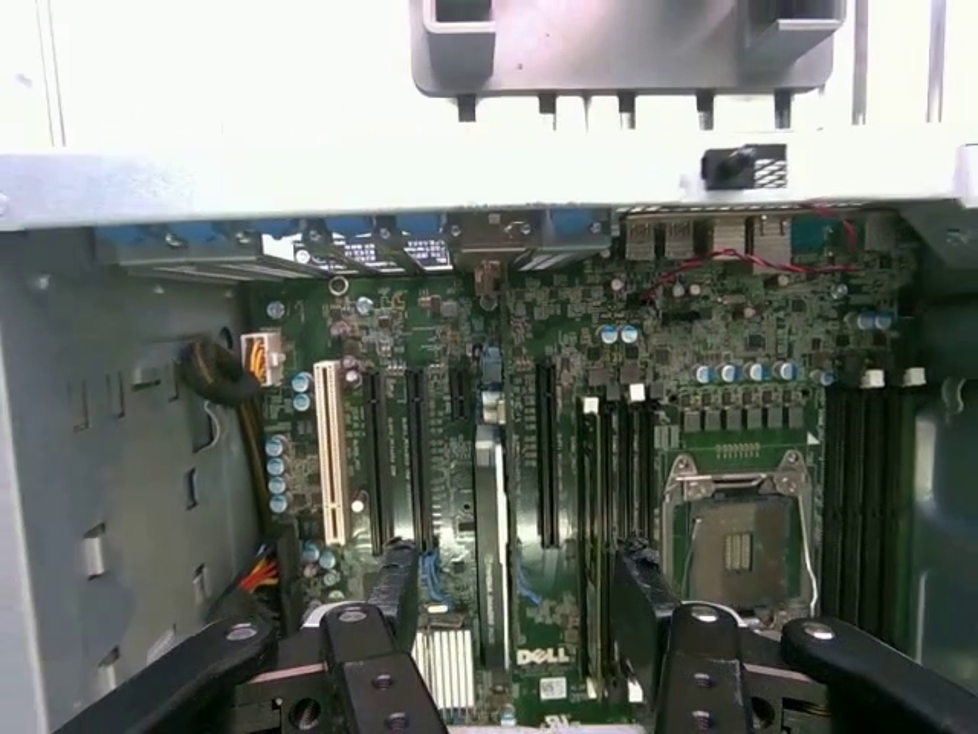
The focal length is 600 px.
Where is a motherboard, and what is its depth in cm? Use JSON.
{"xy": [531, 459], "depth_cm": 29.2}
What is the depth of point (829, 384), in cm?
28.8
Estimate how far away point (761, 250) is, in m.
0.257
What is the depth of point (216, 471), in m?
0.252
